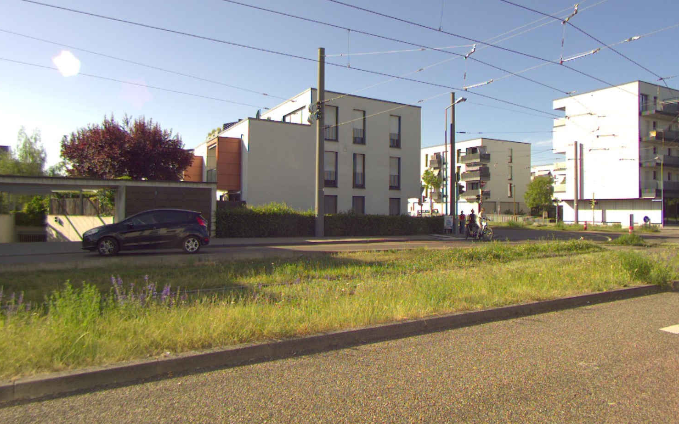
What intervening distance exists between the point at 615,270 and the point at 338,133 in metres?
22.7

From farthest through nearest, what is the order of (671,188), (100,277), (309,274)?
(671,188) > (309,274) > (100,277)

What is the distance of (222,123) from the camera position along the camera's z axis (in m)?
33.5

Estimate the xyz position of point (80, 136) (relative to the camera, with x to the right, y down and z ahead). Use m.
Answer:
(-16.26, -4.57, 27.79)

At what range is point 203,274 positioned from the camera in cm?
962

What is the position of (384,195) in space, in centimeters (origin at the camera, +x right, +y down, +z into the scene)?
(316, -116, 3234)

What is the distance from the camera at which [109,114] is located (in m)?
26.8

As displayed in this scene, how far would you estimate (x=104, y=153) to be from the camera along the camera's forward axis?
26059 millimetres

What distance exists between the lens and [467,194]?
77.4m

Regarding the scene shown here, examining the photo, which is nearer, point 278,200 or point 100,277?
point 100,277

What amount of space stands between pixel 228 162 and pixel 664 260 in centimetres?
2217

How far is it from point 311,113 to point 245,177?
609cm

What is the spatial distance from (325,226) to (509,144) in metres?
62.8

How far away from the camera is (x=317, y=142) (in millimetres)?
24455

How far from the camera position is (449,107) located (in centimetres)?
3382

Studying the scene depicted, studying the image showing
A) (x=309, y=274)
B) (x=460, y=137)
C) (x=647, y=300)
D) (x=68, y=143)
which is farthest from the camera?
(x=460, y=137)

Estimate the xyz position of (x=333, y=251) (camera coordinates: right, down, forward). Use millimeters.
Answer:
(-219, 1236, 14700)

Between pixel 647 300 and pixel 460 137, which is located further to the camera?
pixel 460 137

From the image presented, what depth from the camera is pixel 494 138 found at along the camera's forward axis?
77109 mm

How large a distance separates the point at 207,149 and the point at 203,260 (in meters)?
18.7

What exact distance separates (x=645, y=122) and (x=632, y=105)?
3029mm

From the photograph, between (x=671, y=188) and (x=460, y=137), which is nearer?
(x=671, y=188)

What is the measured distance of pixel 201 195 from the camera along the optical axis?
850 inches
